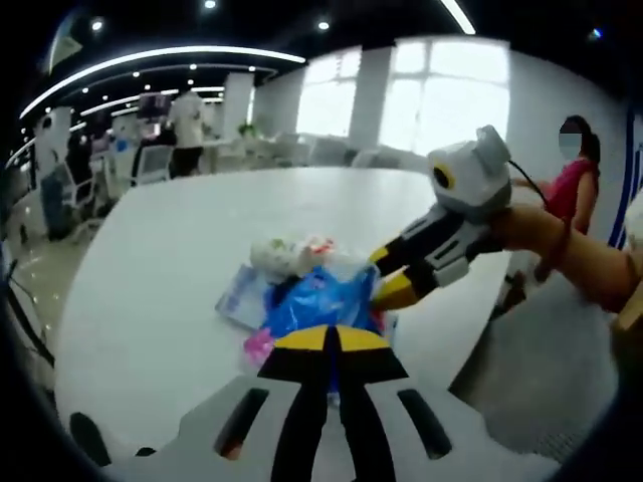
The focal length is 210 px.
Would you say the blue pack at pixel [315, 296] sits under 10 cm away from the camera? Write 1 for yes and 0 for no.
0
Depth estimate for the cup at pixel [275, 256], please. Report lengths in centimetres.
31.4 cm
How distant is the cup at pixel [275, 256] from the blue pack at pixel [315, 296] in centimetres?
15.3 cm
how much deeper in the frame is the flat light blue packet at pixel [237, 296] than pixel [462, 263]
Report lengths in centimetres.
12.7 cm
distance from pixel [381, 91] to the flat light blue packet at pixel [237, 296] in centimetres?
320.8 cm
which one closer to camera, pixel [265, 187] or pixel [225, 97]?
Pixel [265, 187]
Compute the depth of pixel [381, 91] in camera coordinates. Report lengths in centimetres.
249.4 cm
